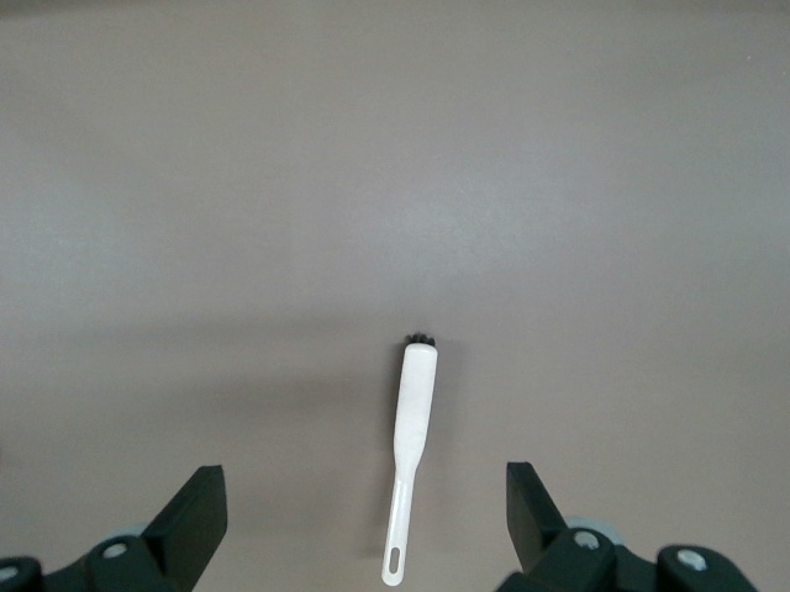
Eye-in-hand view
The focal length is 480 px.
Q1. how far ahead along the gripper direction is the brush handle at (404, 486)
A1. 37.5 cm

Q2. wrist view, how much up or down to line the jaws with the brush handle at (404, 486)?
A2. 20.7 cm down

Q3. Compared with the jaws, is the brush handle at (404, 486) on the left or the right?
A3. Right

